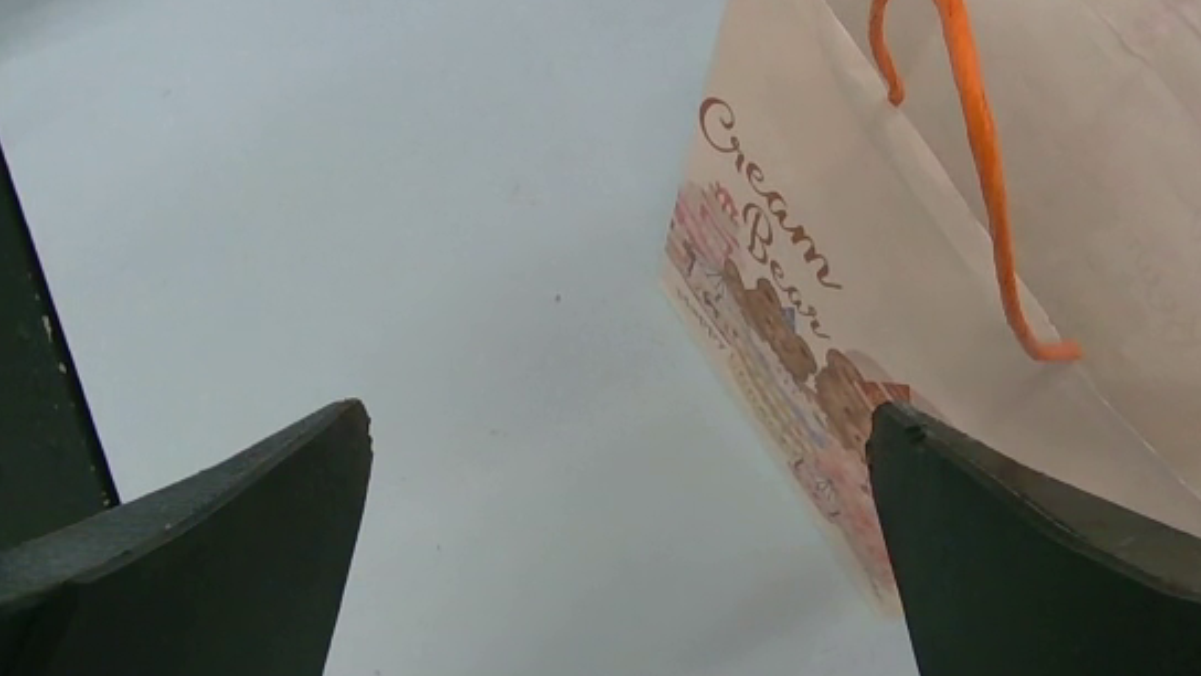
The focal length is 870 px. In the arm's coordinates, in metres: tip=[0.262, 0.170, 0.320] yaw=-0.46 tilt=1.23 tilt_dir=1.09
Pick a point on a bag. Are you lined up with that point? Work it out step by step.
Bag: pixel (846, 255)
Spot straight below the gripper: (589, 558)
Error right in the image: about 0.074 m
Error up in the image: about 0.072 m
Image right, in the arm's axes = (cos(yaw), sin(yaw)) = (cos(-0.46), sin(-0.46)) = (0.896, -0.444)
Image up, in the arm's axes = (-sin(yaw), cos(yaw)) = (0.444, 0.896)
Move = error right * image right + error up * image up = 0.074 * (0.896, -0.444) + 0.072 * (0.444, 0.896) = (0.098, 0.032) m
Target = tip + move = (0.262, 0.170) + (0.098, 0.032) = (0.360, 0.202) m
Distance to move = sqrt(0.098^2 + 0.032^2) = 0.103 m
Lined up (within 0.02 m)? 0.103 >= 0.02, so no
